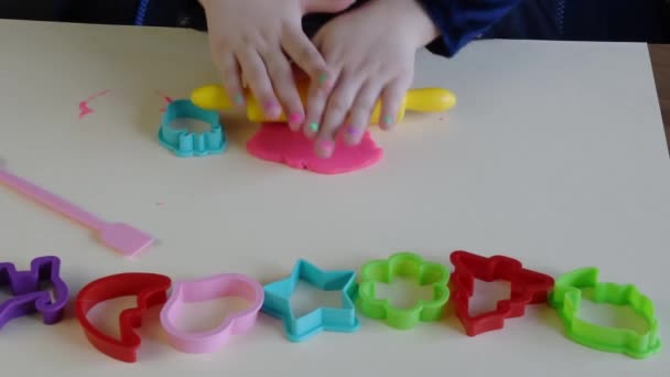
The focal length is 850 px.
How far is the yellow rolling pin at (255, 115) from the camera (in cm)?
64.9
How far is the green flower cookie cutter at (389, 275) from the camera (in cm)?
50.2
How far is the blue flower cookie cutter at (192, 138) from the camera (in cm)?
62.8
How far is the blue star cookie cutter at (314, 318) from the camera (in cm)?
49.2
